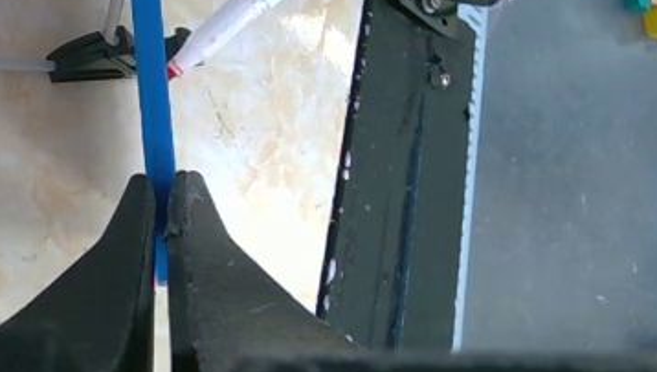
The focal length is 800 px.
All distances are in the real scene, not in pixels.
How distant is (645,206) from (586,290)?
15.4cm

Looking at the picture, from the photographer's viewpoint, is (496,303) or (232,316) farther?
(496,303)

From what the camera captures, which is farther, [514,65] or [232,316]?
[514,65]

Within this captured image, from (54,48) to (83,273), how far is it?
0.889 feet

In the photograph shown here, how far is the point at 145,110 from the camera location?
14.8 centimetres

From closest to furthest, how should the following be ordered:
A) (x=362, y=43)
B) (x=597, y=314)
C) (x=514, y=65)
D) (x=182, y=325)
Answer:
(x=182, y=325) < (x=362, y=43) < (x=514, y=65) < (x=597, y=314)

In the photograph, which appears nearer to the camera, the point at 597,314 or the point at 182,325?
the point at 182,325

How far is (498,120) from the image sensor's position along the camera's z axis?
0.624 metres

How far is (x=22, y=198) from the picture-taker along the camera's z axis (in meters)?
0.321

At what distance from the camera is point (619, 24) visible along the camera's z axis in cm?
82.3

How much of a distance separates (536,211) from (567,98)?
0.124 metres

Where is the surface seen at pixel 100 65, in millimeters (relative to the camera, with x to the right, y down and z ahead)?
(-102, -53, 340)

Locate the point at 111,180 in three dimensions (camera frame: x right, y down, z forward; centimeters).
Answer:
(-10.0, -0.2, 35.7)

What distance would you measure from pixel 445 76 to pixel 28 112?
32.6 centimetres

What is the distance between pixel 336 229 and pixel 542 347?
0.752 feet

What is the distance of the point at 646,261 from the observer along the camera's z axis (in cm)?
78.7

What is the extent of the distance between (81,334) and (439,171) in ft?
1.602

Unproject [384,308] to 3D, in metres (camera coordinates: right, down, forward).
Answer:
(0.030, 0.071, 0.495)

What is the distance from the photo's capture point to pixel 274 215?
0.437 meters

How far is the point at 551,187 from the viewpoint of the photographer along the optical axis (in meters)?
0.672

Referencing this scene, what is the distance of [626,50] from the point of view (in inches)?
32.64

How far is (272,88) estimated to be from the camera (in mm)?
446

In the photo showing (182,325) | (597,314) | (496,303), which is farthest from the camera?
(597,314)
